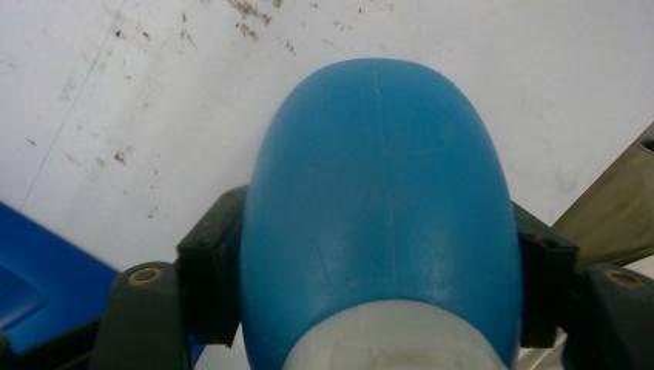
Need depth of the spot at (528, 230) from the camera. Reply in plain English.
Around 3.2in.
What distance is the spot at (296, 137) from the camera at? Reply in plain English.
3.1in or so.
nearer the camera? the spot at (151, 293) or the spot at (491, 117)
Reply in plain English.
That's the spot at (151, 293).
Report the depth value at the spot at (178, 224). Reply in plain English.
9.0in or so.
Need depth of the spot at (494, 269) from the camera. Reply in plain English.
About 2.7in from the camera.
